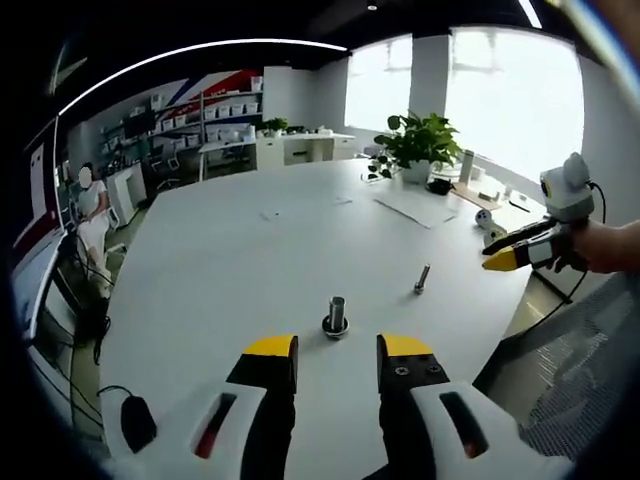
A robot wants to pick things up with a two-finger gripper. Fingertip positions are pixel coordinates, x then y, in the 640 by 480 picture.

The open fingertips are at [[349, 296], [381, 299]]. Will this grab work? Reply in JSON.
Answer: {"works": false, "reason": "misses"}

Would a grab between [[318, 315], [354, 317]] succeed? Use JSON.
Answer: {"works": true}

